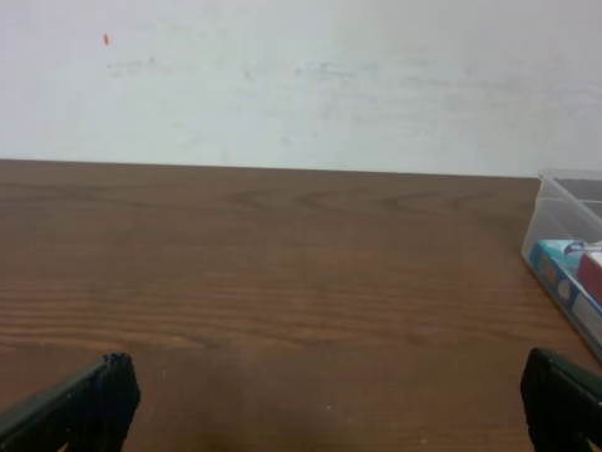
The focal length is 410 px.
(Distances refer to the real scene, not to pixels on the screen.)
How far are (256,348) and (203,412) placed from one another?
64 mm

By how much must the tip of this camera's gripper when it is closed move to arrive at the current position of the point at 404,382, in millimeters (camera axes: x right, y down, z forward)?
(73, 83, 204)

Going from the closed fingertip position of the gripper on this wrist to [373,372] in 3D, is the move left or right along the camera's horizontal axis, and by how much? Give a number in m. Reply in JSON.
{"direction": "right", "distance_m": 0.051}

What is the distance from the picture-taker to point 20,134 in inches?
22.98

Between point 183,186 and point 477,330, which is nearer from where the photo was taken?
point 477,330

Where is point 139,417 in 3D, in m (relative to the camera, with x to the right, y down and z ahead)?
(-0.105, 0.125, 0.269)

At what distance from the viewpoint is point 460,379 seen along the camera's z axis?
30.2cm

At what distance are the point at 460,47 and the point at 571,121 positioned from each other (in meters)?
0.22

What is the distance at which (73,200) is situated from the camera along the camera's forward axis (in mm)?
510

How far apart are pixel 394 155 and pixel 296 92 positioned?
6.89 inches

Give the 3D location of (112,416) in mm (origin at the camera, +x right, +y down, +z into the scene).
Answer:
(-40, 40, 87)

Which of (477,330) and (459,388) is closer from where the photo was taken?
(459,388)

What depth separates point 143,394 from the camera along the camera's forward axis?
283 mm

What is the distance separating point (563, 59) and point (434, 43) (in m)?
0.19

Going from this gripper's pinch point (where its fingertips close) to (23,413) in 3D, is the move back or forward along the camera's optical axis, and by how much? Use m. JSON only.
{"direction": "back", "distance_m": 0.028}

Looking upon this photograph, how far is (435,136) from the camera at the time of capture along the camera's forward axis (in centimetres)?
60.2

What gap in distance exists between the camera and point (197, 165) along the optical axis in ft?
2.02

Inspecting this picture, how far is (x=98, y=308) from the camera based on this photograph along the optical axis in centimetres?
35.3

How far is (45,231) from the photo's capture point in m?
0.45

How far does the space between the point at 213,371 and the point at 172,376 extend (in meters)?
0.03

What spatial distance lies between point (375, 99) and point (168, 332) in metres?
0.41

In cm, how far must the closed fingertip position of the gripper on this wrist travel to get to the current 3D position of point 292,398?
20.8

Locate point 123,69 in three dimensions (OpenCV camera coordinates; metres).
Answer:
(-0.231, -0.204, 0.541)

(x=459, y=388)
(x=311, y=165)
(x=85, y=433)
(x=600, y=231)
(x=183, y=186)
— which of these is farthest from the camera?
(x=311, y=165)

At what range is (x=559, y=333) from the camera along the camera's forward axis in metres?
0.35

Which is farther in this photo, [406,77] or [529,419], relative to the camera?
[406,77]

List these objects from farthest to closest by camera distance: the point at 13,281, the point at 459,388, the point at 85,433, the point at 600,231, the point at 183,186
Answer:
1. the point at 183,186
2. the point at 13,281
3. the point at 600,231
4. the point at 459,388
5. the point at 85,433
